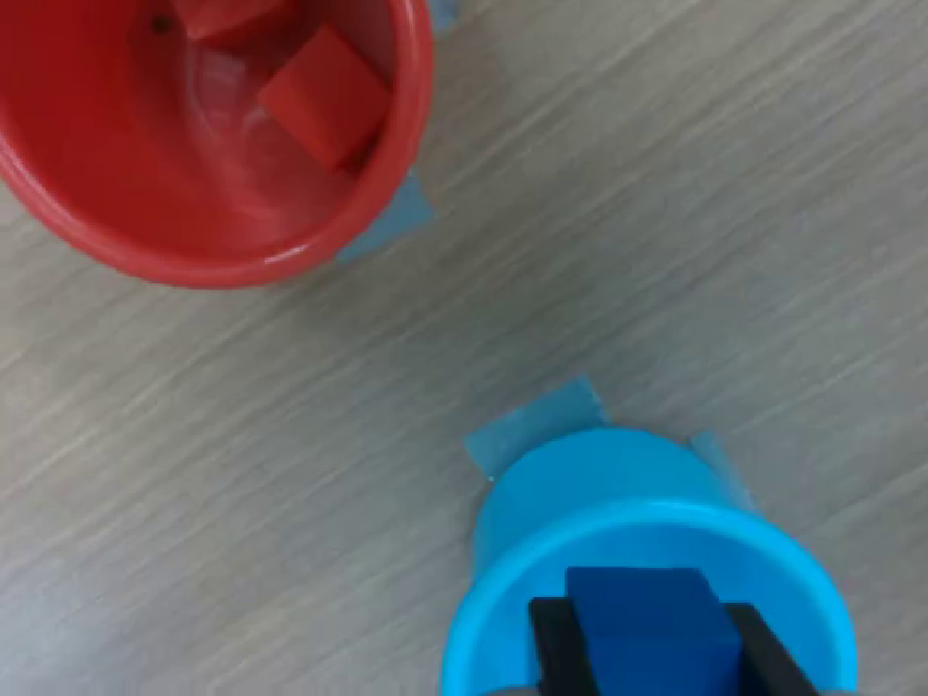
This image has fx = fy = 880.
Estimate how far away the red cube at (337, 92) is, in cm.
21.4
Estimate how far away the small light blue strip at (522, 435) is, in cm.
27.2
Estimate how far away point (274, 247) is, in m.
0.187
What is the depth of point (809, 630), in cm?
22.4
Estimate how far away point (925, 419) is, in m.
0.274
